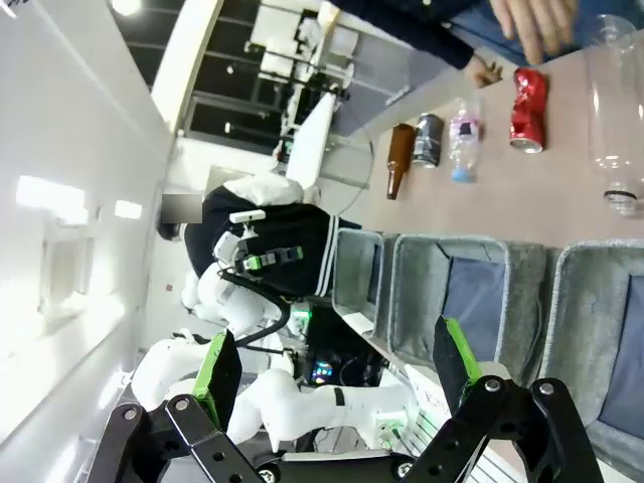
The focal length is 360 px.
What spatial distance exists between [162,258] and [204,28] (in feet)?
11.695

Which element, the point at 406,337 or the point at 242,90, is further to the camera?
the point at 242,90

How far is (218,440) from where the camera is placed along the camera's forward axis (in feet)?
0.272

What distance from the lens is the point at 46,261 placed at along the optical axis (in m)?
2.277

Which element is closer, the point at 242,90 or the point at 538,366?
the point at 538,366

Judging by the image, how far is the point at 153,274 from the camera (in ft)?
18.148

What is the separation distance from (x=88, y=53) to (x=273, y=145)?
3.788m

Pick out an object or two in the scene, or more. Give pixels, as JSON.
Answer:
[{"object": "clear bottle", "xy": [616, 112]}]

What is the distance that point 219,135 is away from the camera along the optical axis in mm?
5666

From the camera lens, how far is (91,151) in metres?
2.752

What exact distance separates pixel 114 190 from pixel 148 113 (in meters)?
1.201

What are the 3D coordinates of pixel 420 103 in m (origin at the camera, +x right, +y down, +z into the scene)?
(0.718, -1.068, 2.499)

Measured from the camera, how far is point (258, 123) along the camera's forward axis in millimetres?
5705

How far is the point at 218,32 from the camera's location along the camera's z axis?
4642 mm

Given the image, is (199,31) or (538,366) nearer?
(538,366)

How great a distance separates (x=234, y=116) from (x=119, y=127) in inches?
103.76

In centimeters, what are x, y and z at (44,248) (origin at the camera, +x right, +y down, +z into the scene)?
(-210.5, -0.2, 222.9)

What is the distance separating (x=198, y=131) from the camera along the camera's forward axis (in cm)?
558.0
